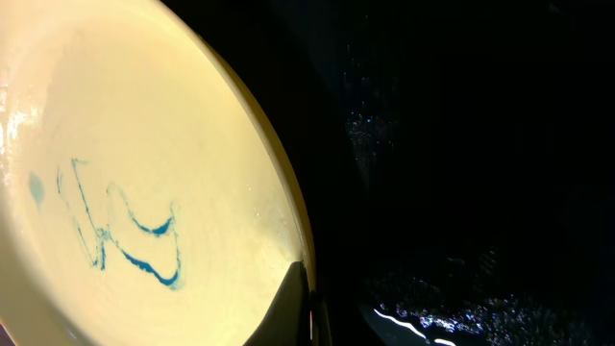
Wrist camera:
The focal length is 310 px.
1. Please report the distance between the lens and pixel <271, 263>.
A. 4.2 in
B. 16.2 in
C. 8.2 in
A.
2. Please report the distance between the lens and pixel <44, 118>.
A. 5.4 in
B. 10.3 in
A.
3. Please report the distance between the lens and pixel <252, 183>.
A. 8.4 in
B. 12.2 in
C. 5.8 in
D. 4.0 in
D.
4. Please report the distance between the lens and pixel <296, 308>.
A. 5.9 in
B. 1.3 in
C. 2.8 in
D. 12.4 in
C.
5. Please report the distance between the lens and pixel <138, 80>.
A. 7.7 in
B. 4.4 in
B.
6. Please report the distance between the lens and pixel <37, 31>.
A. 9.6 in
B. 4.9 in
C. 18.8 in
B.
